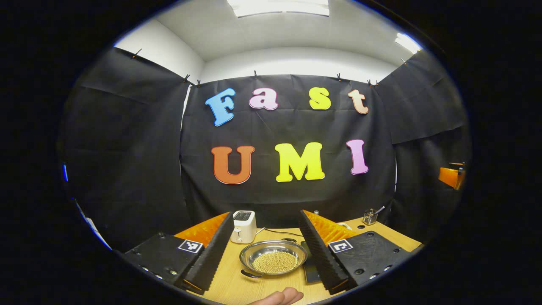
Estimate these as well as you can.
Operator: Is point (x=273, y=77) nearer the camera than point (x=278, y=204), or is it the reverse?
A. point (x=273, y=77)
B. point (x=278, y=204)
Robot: B. point (x=278, y=204)
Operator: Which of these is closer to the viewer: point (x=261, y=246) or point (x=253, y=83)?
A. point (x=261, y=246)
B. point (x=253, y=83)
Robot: A. point (x=261, y=246)
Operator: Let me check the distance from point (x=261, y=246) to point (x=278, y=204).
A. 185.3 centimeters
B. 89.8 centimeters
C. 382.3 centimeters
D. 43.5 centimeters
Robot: D. 43.5 centimeters
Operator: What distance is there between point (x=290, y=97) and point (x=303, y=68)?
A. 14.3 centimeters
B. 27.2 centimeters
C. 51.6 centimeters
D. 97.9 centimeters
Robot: C. 51.6 centimeters
